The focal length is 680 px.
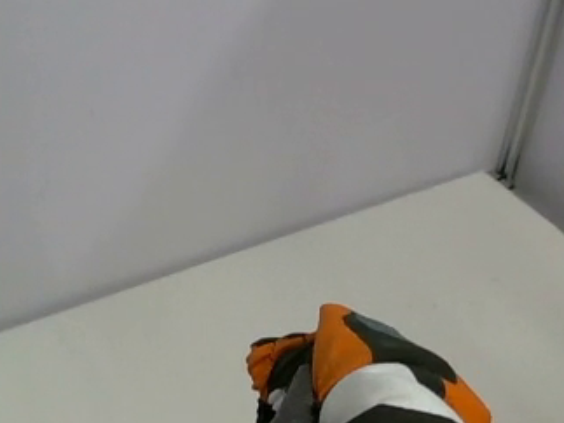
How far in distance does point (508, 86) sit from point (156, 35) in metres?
0.605

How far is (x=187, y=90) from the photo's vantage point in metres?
0.830

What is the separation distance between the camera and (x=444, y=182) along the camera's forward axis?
116.2cm

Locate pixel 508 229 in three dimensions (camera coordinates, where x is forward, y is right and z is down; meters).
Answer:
(1.063, 0.361, 0.028)

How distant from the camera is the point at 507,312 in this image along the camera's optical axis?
3.002 feet

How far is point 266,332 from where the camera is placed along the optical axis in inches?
34.50

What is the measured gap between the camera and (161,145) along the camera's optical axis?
2.796ft

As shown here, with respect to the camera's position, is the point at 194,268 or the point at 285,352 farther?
the point at 194,268

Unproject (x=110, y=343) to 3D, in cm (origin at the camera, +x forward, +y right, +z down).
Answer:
(86.1, -21.0, 16.4)

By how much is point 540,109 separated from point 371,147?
32.1cm

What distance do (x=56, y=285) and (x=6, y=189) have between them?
15.5 cm

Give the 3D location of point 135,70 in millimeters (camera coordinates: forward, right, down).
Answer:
(784, -156, -150)

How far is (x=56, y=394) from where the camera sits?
79.7 cm

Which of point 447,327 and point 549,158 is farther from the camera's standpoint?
point 549,158

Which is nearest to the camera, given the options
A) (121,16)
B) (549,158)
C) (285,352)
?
(285,352)

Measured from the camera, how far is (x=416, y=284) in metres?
0.959

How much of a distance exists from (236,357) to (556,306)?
45.2cm

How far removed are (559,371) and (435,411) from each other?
2.670 ft

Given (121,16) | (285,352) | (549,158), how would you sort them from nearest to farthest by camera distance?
1. (285,352)
2. (121,16)
3. (549,158)

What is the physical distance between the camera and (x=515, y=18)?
1034mm

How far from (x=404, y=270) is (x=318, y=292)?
136 mm

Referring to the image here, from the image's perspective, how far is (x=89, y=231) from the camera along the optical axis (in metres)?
0.868

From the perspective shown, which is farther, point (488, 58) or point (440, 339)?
point (488, 58)
